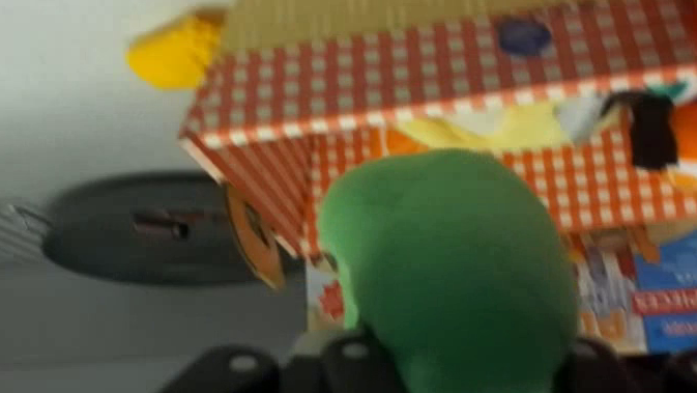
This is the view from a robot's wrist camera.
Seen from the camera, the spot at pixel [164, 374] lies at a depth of 78 cm.
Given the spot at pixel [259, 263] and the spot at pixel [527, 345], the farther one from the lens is the spot at pixel [259, 263].
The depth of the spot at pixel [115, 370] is 79 cm.
